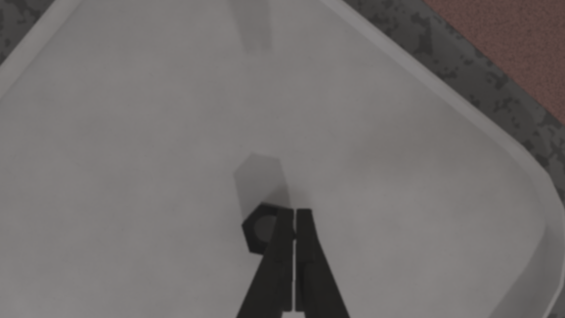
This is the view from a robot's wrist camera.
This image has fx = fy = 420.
Question: The nut seen at x=248, y=226 is how far from the camera, in inches? Use a full sentence.
Answer: The nut seen at x=248, y=226 lies at roughly 8.5 in from the camera.

Question: Roughly how far is pixel x=303, y=108 from the tray seen at x=230, y=126 in the actual scene, in inches? Use a full sentence.
Answer: The real-world distance between pixel x=303, y=108 and the tray seen at x=230, y=126 is approximately 1.6 in.

Question: Camera distance of the tray seen at x=230, y=126, in inches? Use a full sentence.
Answer: The tray seen at x=230, y=126 appears at a camera distance of 9.1 in.

Question: Depth to pixel x=489, y=97, please. [inches] Use a full sentence.
Answer: From the lens, pixel x=489, y=97 is about 9.3 in away.

Question: how far away is pixel x=359, y=95 from the camera in this shot
[inches] Use a full sentence.
Answer: Pixel x=359, y=95 lies at roughly 9.1 in from the camera.

Question: Distance from camera to pixel x=408, y=216: does it exceed 4 in? Return a boolean.
Answer: True

Question: distance camera pixel x=546, y=179
[inches] Use a full sentence.
Answer: Pixel x=546, y=179 has a depth from the camera of 8.7 in.

